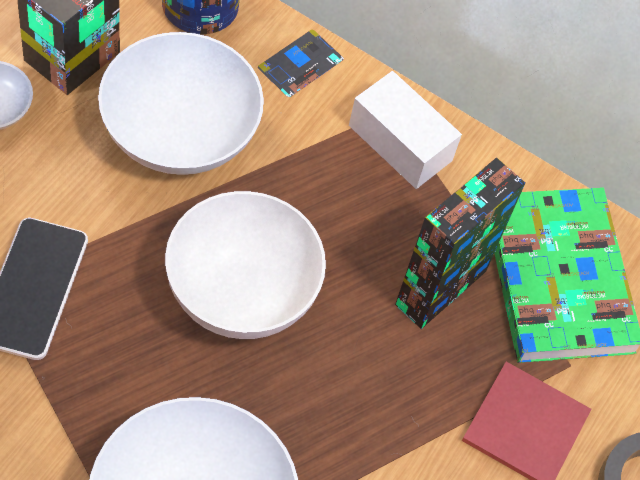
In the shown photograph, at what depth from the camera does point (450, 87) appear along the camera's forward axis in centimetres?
200.4

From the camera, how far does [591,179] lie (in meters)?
1.972

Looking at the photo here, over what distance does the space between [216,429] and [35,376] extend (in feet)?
0.626

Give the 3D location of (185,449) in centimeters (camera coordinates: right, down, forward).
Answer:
(-12.8, 20.0, 140.2)

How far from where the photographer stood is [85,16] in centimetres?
152.2

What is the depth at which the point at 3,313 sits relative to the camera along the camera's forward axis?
145.7 centimetres

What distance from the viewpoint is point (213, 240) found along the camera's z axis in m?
1.512

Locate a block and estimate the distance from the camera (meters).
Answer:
[404,129], 1.564 meters

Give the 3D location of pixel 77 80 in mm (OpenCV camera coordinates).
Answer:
(-263, -173, 1600)

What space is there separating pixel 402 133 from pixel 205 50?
0.770ft

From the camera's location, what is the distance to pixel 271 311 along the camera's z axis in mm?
1493

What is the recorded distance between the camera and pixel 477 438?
1.447 meters

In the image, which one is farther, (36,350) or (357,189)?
(357,189)

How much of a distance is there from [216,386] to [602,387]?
394 mm

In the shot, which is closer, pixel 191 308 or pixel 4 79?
pixel 191 308

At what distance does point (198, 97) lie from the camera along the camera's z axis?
63.58 inches

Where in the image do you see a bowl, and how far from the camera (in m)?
[180,102], 1.611 m

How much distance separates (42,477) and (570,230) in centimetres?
60.1
